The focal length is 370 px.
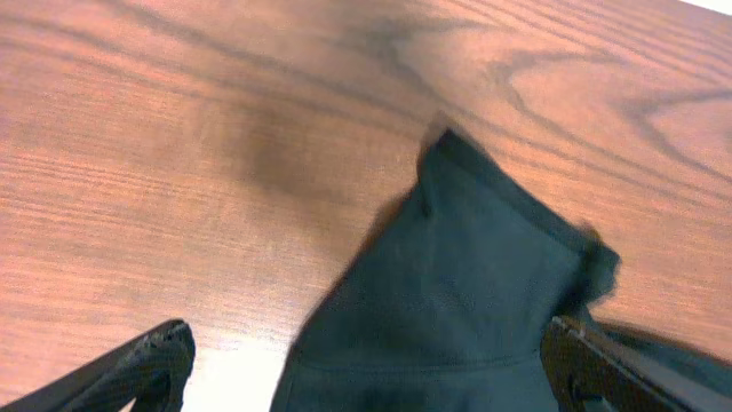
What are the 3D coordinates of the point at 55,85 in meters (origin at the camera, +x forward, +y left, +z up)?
(0.211, 0.180, 0.070)

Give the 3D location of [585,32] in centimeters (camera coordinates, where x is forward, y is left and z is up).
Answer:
(27.3, -16.0, 12.9)

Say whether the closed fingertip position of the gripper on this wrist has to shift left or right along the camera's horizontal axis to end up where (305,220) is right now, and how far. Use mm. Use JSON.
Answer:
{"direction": "left", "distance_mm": 37}

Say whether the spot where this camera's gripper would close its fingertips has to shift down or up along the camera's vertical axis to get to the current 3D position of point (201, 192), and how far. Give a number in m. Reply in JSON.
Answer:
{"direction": "up", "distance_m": 0.042}

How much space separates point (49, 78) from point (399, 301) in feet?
0.795

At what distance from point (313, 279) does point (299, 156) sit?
76 mm

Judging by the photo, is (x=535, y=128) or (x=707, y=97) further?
(x=707, y=97)

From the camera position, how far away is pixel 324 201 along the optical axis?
230 mm

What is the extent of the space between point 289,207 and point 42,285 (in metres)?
0.139

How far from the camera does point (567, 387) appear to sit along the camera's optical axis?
0.085 metres

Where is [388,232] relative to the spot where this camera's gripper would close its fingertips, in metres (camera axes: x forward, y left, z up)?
(0.138, -0.013, 0.017)

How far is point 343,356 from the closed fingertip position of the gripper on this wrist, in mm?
140

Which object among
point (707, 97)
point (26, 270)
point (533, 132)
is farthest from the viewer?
point (707, 97)

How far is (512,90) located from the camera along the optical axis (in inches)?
10.18

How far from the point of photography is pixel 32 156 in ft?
0.675

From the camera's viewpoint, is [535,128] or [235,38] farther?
[535,128]

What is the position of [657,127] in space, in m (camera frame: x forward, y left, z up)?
(0.276, -0.216, 0.059)

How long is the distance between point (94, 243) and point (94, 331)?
48 millimetres

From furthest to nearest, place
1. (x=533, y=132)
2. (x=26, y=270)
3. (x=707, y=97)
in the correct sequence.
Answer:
(x=707, y=97), (x=533, y=132), (x=26, y=270)

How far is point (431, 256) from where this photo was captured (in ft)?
0.776

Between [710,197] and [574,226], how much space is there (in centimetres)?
12.0

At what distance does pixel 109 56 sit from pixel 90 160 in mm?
63

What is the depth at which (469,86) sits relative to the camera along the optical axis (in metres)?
0.253

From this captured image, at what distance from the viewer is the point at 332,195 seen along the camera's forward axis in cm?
23.1

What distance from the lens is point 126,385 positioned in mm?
71

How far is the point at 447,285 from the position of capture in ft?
0.777

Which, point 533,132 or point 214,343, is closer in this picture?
point 214,343
